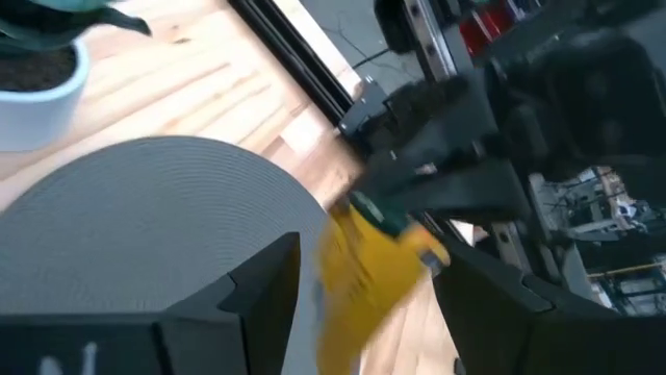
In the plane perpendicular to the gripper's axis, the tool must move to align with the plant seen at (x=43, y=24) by 6.6 inches left and 3.1 inches up.
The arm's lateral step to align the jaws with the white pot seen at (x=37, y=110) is 8.6 inches left.
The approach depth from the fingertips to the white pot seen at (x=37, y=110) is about 5.5 inches.
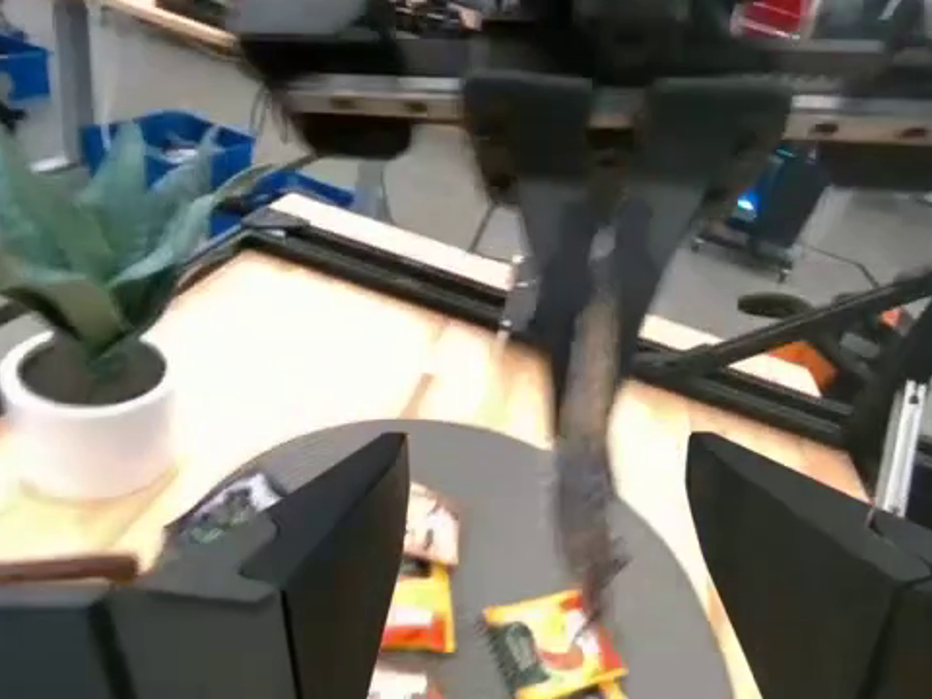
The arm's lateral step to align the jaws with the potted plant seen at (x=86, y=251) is 8.7 inches left.
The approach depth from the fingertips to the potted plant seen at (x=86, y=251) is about 8.8 inches.
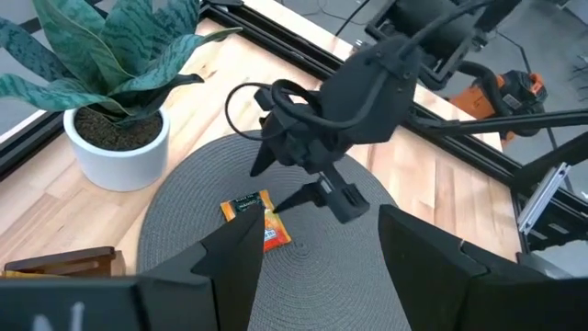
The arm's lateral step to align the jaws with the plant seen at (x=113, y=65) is 5.7 inches left.
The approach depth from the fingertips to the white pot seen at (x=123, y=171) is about 7.5 inches.
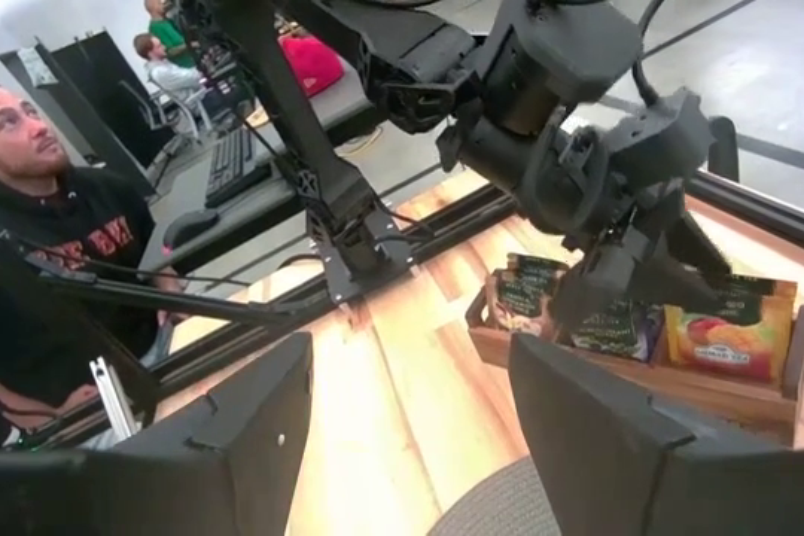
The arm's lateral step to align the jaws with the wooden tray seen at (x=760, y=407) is 9.5 inches right.
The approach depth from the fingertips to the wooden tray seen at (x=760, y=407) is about 6.4 inches.
